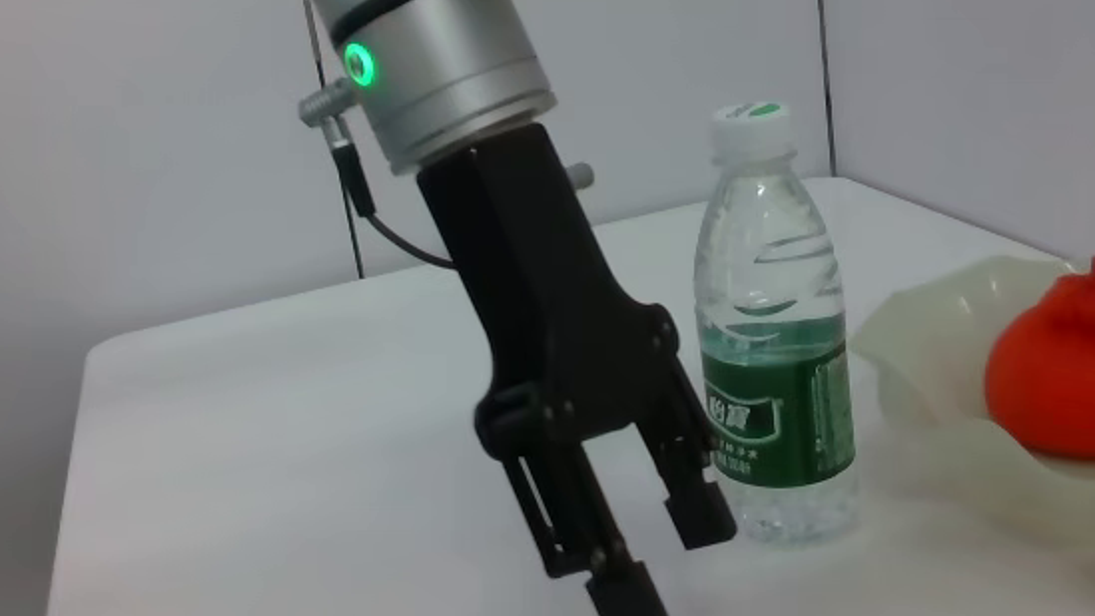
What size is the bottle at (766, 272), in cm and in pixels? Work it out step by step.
True size ≈ 17.9 cm
Edge pixels: (752, 104), (789, 543)
Apparent size = √((789 − 752)² + (543 − 104)²) = 441 px
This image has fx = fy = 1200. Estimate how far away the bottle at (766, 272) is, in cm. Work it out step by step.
Distance from the camera = focal length × true size ÷ apparent size = 1200 × 17.9 ÷ 441 = 48.7 cm
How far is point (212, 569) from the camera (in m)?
0.54
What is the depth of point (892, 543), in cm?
48.9
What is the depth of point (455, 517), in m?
0.56
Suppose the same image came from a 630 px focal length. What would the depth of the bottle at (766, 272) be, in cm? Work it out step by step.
Distance from the camera = focal length × true size ÷ apparent size = 630 × 17.9 ÷ 441 = 25.6 cm
